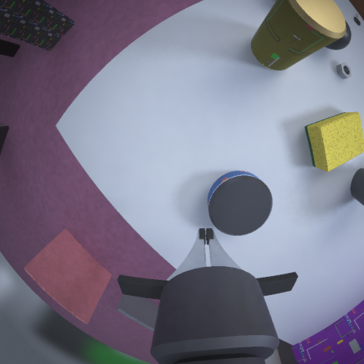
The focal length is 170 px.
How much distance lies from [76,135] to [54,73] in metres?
1.400

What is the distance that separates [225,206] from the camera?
200mm

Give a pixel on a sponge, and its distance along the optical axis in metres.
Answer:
(335, 140), 0.157 metres

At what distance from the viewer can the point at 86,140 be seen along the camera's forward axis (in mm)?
227

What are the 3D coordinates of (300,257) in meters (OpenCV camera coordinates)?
(0.233, 0.152, 0.257)

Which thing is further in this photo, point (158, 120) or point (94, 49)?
point (94, 49)

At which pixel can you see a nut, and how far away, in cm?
(341, 71), 14.2 cm

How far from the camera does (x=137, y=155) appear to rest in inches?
8.94

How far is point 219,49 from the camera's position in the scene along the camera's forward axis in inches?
6.86

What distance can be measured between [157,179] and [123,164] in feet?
0.177

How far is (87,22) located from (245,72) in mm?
1539

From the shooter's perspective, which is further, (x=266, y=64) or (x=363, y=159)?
(x=363, y=159)

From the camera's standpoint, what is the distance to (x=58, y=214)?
1.299 metres

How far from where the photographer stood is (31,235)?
147.7cm

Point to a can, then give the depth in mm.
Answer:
(239,203), 197 mm

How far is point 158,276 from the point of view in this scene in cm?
138.3

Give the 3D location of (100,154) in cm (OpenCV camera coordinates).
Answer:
(-12.1, -4.0, 23.1)

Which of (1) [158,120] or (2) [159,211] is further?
(2) [159,211]

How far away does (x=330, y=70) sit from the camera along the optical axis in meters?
0.155

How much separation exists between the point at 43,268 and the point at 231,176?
1498mm
